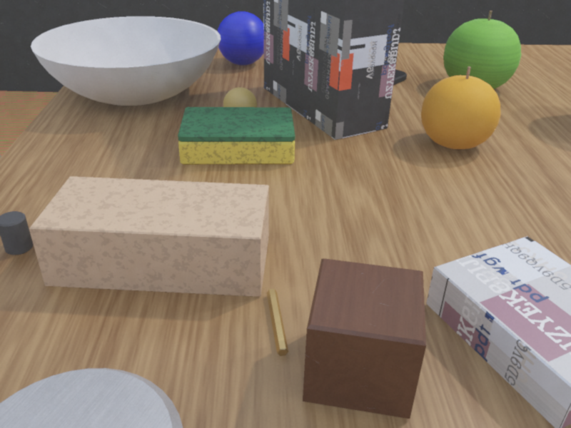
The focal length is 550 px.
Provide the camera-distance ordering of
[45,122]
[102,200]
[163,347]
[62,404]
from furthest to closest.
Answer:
[45,122]
[102,200]
[163,347]
[62,404]

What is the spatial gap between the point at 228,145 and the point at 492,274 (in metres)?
0.239

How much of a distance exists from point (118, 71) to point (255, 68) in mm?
220

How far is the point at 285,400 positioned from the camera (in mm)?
267

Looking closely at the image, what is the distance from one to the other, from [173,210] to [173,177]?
127mm

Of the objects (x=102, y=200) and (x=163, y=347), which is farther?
(x=102, y=200)

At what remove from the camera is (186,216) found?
12.67 inches

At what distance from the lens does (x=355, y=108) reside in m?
0.506

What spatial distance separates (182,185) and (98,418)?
168 millimetres

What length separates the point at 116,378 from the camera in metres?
0.232

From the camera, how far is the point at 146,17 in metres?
0.656

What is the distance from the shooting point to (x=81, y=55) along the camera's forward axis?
24.66 inches

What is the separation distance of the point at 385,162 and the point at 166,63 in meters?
0.221

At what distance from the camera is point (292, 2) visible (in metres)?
0.522

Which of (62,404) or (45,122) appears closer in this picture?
(62,404)

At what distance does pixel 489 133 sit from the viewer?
0.478 meters

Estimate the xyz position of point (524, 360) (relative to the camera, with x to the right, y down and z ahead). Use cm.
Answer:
(11.4, 7.0, 26.4)

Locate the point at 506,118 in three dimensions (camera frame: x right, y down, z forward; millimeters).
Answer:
(226, -98, 567)

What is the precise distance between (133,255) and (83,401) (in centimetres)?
10.8

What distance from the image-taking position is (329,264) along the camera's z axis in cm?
27.5

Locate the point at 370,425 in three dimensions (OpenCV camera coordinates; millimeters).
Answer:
(39, 98, 256)

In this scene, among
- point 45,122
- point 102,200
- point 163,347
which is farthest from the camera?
point 45,122
